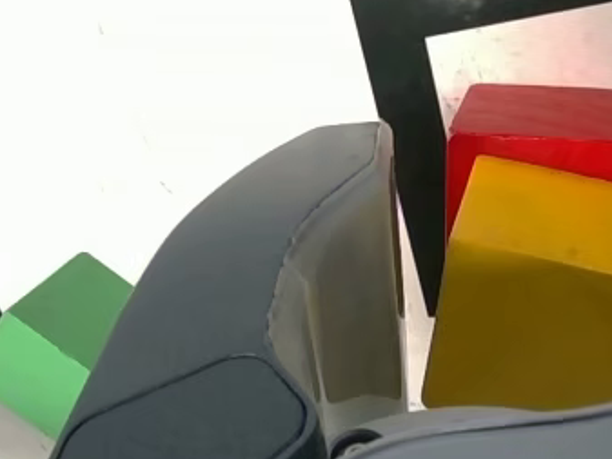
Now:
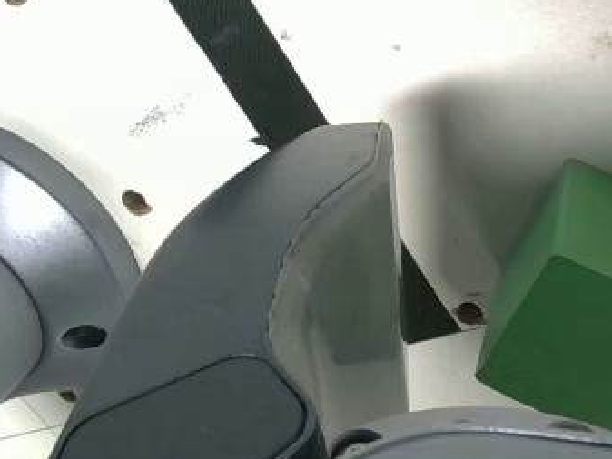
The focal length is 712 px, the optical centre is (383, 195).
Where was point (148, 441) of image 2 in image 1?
on the gripper
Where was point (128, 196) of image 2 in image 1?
out of view
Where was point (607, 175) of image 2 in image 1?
[102, 266]
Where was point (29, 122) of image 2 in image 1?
out of view
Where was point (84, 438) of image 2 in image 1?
on the gripper
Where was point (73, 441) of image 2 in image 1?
on the gripper
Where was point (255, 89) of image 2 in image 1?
out of view
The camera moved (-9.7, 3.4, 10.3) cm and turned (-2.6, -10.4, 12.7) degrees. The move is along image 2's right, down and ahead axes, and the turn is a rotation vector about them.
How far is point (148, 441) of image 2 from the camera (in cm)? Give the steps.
Match in image 1: it moves with the camera, so can't triangulate
Depth ≈ 6.7 cm
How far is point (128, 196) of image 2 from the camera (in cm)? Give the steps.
Match in image 1: out of view, so can't triangulate
Depth ≈ 21.1 cm
